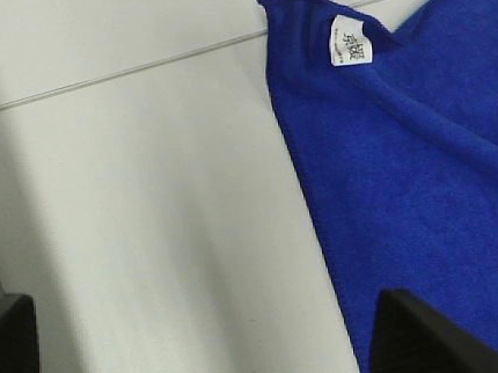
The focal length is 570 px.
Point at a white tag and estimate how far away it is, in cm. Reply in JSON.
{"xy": [351, 49], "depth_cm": 40.2}
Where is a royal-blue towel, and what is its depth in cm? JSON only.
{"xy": [433, 151], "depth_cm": 39.1}
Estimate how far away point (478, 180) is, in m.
0.387
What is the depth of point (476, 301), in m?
0.371
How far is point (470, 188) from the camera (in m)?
0.386
